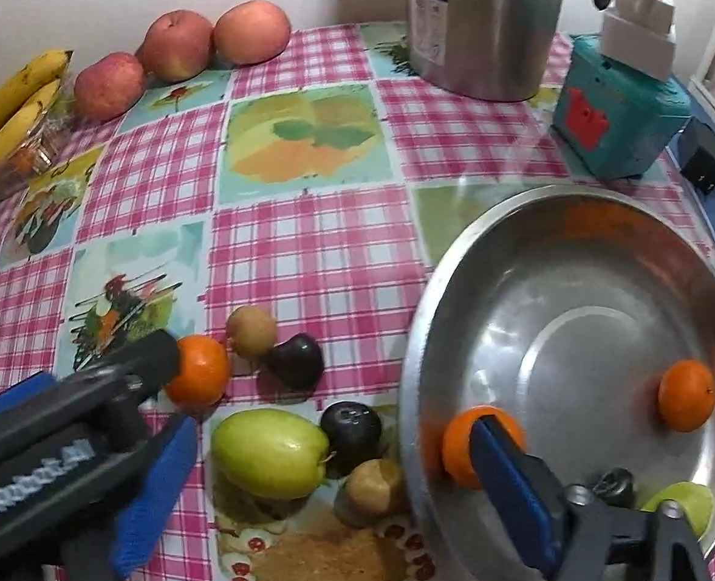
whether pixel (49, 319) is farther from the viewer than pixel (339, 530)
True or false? true
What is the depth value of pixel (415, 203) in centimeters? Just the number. 22.1
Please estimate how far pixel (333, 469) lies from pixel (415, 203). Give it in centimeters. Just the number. 15.6
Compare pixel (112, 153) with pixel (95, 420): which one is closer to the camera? pixel (95, 420)
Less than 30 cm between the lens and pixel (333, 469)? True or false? true
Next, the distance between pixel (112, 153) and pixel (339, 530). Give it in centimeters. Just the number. 34.5
